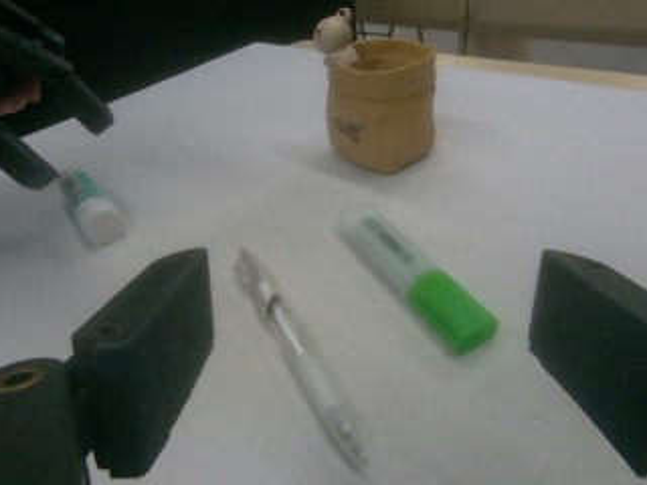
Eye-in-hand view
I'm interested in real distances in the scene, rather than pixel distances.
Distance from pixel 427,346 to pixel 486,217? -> 10.7 cm
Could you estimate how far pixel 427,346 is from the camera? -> 20.4 cm
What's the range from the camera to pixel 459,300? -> 20.2 cm
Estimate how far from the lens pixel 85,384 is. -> 6.4 cm
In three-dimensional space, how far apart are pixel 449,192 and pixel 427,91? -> 7.0 cm
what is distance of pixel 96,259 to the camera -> 29.3 cm
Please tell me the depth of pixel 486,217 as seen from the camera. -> 27.1 cm
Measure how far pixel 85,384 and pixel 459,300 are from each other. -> 16.9 cm
